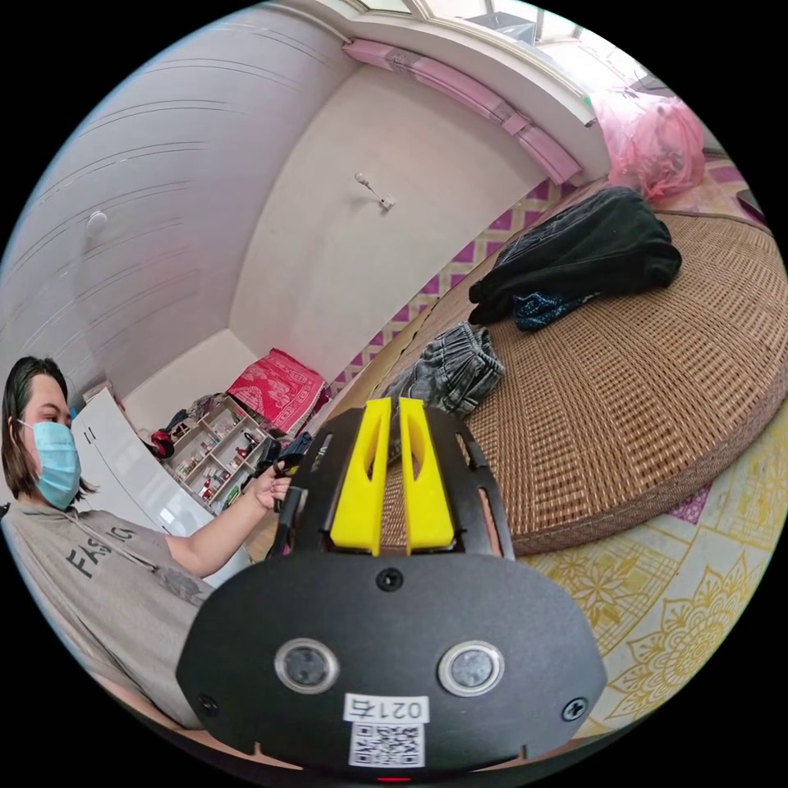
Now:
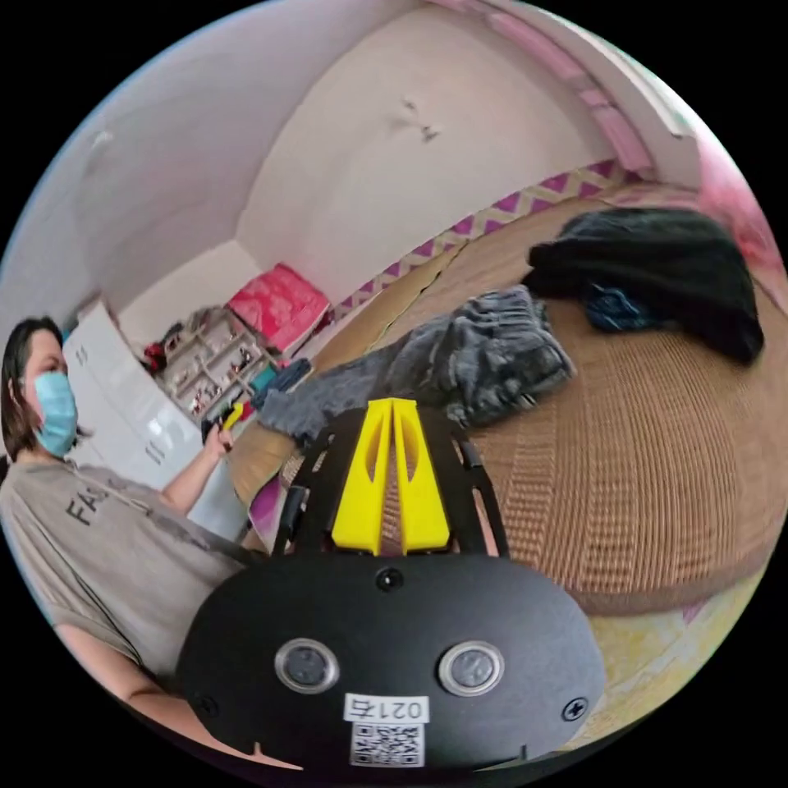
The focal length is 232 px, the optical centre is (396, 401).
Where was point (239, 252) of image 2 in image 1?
[234, 341]
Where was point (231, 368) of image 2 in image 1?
[238, 453]
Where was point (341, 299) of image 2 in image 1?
[335, 375]
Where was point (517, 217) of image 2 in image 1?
[476, 264]
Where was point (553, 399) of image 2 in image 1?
[494, 396]
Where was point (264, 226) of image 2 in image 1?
[255, 315]
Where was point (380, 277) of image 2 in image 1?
[367, 349]
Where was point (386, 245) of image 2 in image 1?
[366, 318]
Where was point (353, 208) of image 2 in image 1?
[331, 289]
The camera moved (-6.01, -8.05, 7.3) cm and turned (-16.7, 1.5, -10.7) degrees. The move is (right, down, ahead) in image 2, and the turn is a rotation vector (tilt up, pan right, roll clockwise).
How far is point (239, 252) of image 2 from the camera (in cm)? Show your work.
Same point in image 1: (234, 341)
Lens distortion: too large to triangulate
Depth ~ 302.3 cm
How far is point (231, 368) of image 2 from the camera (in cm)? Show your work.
Same point in image 1: (238, 453)
Lens distortion: too large to triangulate
Depth ~ 276.7 cm
